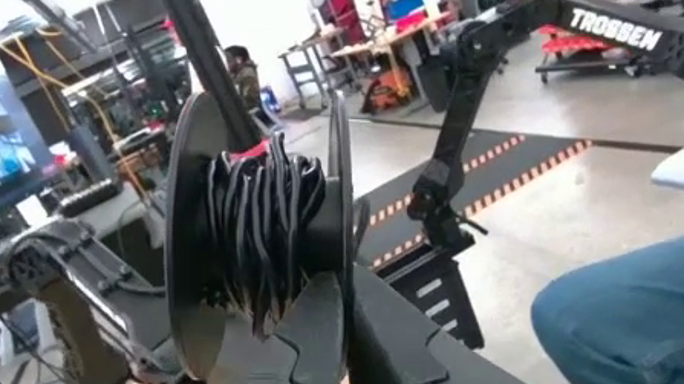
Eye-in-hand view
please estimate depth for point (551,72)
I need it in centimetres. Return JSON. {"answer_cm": 419.8}
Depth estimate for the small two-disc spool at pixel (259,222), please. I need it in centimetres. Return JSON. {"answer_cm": 11.7}
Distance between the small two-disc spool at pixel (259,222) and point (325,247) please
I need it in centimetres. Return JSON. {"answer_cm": 1.7}
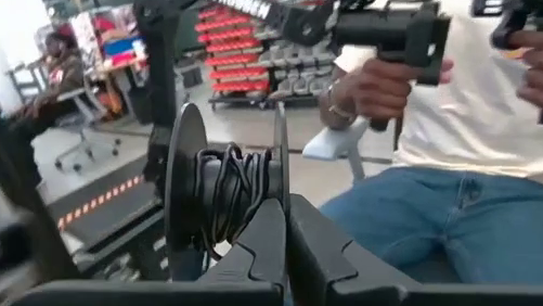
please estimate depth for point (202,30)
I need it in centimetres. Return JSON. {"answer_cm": 391.3}
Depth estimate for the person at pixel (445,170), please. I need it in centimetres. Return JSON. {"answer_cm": 80.9}
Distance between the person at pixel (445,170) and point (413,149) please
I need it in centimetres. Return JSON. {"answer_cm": 9.7}
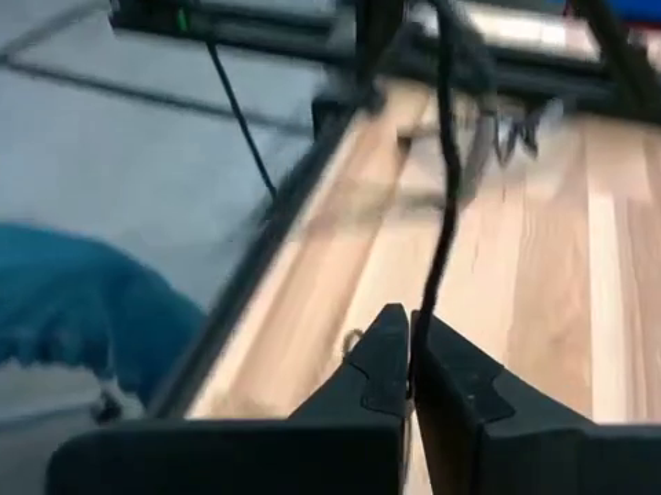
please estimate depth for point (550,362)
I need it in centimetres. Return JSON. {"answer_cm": 22.1}
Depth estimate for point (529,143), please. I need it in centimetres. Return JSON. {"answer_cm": 30.7}
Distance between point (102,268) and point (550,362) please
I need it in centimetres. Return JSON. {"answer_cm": 46.6}
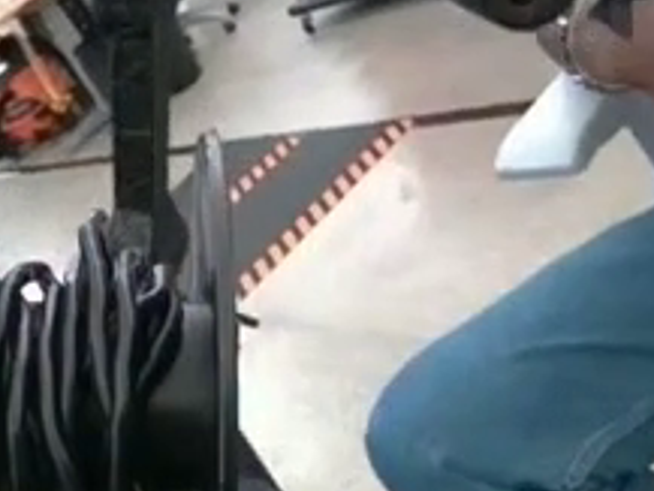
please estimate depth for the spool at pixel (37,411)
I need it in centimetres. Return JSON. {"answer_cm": 11.7}
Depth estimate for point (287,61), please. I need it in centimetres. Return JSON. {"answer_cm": 423.0}
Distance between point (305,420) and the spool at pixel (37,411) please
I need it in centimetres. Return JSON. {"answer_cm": 200.1}
